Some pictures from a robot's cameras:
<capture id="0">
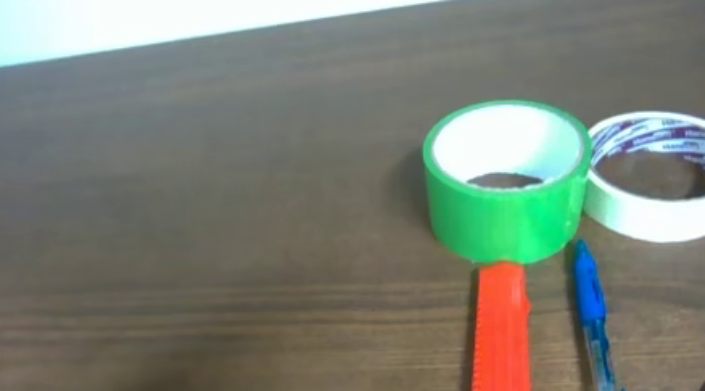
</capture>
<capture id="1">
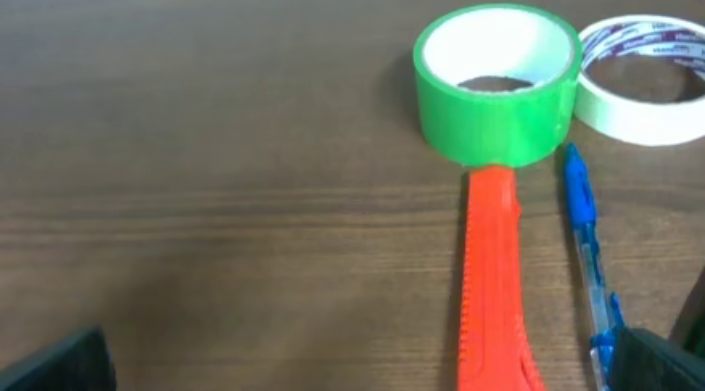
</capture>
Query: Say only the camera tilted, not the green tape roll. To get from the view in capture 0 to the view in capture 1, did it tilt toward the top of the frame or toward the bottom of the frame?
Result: Toward the bottom of the frame.
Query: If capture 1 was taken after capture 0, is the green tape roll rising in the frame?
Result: Yes.
